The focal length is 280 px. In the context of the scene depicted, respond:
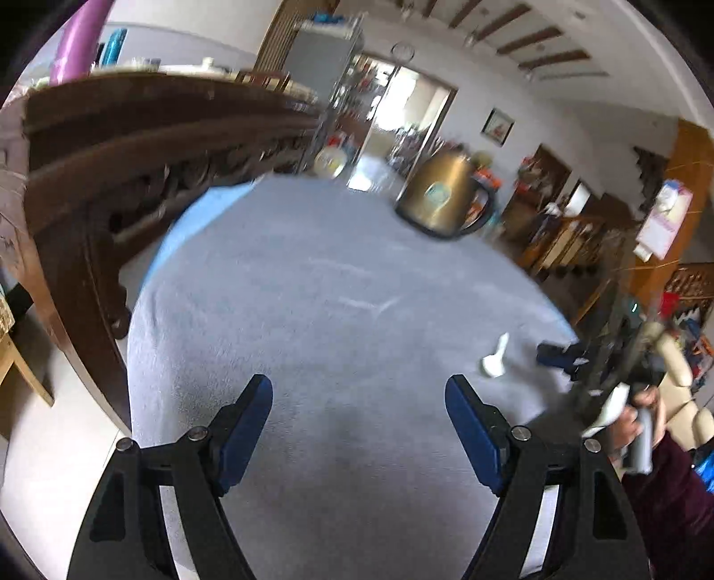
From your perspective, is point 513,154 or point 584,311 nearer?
point 584,311

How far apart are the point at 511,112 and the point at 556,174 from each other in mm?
1537

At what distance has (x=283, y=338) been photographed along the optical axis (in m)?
0.24

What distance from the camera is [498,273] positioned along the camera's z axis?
0.64 meters

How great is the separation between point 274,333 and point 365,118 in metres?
4.68

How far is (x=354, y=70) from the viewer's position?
10.390 feet

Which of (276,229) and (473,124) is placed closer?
(276,229)

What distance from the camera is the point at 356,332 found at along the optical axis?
281mm

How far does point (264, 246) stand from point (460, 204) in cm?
42.6

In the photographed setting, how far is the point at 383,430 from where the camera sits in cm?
20.5

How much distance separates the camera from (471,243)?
73.9 centimetres

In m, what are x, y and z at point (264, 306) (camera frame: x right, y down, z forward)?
(-0.091, 0.000, 0.258)

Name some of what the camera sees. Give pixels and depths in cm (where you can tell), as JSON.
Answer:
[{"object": "gold kettle", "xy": [440, 196], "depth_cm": 53.2}, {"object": "white spoon", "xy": [609, 404]}, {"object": "dark carved wooden sideboard", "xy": [116, 156]}]

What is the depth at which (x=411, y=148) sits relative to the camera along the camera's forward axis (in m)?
4.13

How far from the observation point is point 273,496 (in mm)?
137

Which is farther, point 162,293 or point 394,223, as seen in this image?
point 394,223

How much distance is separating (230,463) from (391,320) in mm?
265

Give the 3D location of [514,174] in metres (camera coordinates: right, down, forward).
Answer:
(2.875, -2.424, 4.006)
